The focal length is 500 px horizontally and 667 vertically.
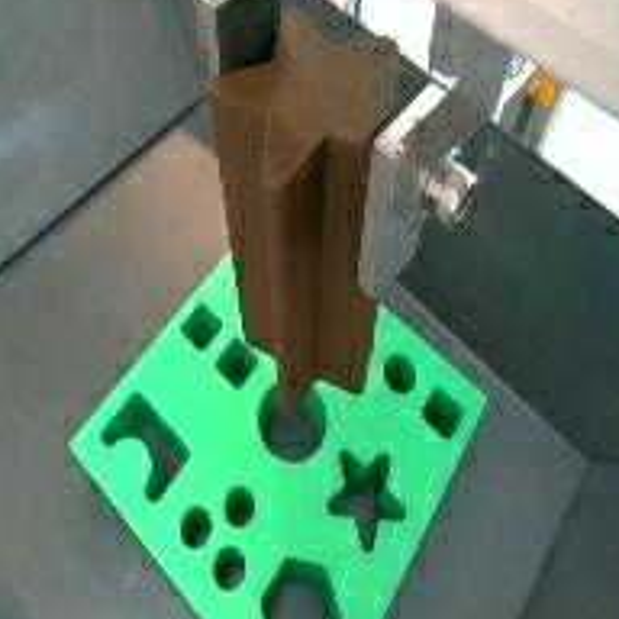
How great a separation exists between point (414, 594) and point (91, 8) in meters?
0.53

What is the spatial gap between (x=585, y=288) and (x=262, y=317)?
0.30 meters

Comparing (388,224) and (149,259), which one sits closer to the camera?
(388,224)

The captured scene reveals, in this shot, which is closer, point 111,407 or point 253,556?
point 253,556

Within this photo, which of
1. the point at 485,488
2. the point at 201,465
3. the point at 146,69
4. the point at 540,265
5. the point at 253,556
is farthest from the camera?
the point at 146,69

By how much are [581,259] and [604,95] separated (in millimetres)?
344

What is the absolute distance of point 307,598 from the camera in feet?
1.25

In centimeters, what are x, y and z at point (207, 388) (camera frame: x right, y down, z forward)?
(-8.0, 4.6, 39.3)

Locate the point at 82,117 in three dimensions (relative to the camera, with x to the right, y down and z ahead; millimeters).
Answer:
(-241, -152, 515)

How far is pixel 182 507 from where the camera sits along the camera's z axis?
355 mm

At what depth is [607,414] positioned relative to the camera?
41.5cm

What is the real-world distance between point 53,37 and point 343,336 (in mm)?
478

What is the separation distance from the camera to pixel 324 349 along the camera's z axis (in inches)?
6.95

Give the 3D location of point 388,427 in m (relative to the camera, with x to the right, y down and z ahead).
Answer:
(0.060, 0.068, 0.392)

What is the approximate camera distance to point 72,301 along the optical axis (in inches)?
18.57

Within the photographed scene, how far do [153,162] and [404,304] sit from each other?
0.30 meters

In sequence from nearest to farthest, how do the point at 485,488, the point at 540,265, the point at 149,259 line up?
the point at 540,265, the point at 485,488, the point at 149,259

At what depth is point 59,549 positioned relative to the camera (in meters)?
0.38

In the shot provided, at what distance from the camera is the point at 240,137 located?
0.13 metres

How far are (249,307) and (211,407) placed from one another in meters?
0.23

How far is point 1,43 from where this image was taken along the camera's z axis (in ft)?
1.53

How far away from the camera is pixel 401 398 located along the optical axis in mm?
403

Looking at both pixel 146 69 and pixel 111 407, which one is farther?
pixel 146 69
